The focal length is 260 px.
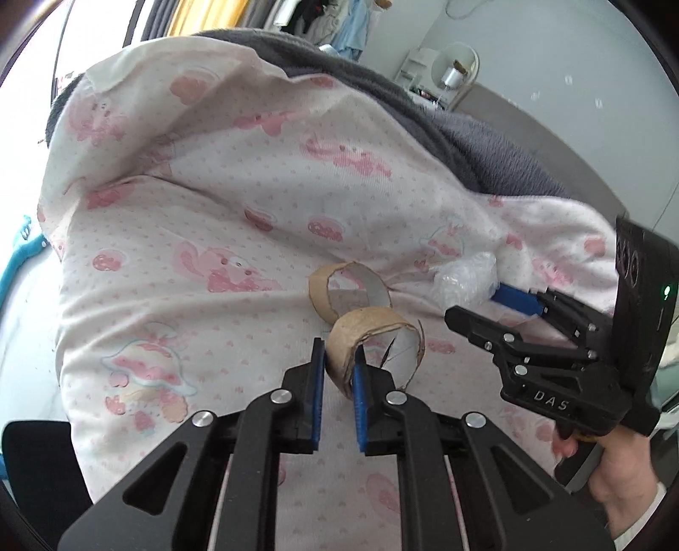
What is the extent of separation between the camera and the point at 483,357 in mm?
217

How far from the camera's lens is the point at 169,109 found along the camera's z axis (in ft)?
0.44

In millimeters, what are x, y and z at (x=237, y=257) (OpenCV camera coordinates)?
(-72, -17, 178)

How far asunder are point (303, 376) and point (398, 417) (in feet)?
0.13

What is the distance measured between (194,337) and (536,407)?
0.589ft

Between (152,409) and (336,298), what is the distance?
0.452 feet

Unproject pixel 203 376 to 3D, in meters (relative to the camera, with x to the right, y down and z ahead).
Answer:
(-0.067, 0.048, 0.112)

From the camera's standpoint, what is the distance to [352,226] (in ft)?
0.67

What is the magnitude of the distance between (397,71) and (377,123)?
8.130 feet

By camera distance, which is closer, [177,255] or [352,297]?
[177,255]

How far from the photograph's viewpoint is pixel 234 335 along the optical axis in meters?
0.14

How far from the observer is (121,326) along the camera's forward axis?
0.343ft

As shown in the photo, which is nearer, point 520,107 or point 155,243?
point 155,243

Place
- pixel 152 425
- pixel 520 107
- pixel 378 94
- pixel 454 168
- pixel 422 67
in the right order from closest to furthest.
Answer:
1. pixel 152 425
2. pixel 378 94
3. pixel 454 168
4. pixel 520 107
5. pixel 422 67

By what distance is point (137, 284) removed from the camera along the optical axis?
127mm

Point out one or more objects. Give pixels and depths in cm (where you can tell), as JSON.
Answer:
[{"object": "quilt", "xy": [211, 211], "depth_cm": 19.9}, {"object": "brown cardboard ring", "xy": [374, 343]}, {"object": "wad", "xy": [467, 279], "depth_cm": 15.6}]

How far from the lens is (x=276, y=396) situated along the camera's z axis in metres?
0.08

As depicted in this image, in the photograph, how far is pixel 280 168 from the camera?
189 mm
